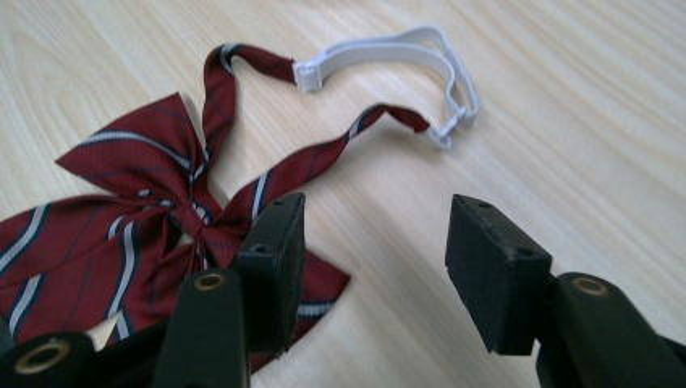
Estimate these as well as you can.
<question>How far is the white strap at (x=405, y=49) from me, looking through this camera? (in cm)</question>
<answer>16.6</answer>
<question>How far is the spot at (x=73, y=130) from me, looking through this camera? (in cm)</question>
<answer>17.8</answer>
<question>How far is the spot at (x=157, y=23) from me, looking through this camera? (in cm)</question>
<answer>18.9</answer>
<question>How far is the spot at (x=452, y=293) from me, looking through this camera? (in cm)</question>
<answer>14.2</answer>
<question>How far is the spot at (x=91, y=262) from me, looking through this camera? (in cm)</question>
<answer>15.3</answer>
